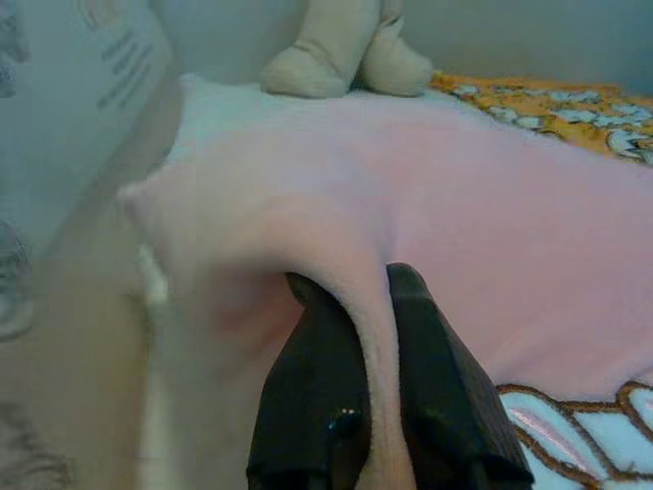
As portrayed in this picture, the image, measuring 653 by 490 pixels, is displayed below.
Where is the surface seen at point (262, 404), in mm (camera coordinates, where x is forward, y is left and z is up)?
(60, 10, -23)

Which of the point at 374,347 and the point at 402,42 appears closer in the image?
the point at 374,347

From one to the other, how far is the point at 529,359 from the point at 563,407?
1.5cm

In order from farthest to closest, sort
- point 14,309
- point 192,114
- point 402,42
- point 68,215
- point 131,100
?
point 402,42
point 192,114
point 131,100
point 68,215
point 14,309

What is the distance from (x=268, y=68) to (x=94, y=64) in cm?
59.5

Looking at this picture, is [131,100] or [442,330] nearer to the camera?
[442,330]

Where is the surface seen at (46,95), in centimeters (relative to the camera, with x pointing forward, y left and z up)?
(37.9, 25.8, 13.8)

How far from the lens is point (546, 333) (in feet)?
0.368

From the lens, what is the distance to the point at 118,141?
52.4 cm

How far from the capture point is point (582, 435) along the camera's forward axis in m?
0.105

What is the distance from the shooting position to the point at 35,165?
0.343 metres

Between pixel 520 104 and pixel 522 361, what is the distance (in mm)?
1198

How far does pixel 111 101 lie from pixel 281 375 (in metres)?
0.576

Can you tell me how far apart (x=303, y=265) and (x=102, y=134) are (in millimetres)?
501

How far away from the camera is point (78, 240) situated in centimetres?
37.9

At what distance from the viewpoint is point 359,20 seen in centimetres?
102.5

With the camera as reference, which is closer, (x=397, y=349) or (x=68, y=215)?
(x=397, y=349)

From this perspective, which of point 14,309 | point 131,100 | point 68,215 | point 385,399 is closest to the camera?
point 385,399

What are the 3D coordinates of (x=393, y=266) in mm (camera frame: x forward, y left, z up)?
(83, -12, -4)

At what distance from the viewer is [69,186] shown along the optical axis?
0.392m

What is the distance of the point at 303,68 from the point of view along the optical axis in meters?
1.016

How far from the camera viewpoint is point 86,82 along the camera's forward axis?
1.530ft

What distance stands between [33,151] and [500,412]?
1.322 ft
